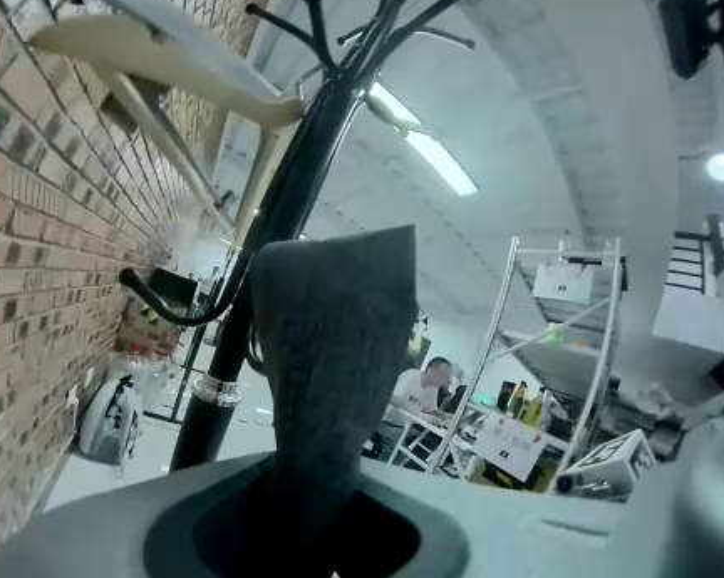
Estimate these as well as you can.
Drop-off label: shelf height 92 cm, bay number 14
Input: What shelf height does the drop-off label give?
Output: The label gives a shelf height of 92 cm.
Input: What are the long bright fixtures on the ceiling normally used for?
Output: They are used to light up the room.
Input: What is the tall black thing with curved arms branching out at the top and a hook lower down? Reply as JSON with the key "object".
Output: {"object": "coat rack"}
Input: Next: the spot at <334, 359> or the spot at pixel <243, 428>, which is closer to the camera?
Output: spot at <334, 359>
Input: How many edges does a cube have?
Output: A cube has 12 edges.
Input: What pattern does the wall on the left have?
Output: Brick pattern
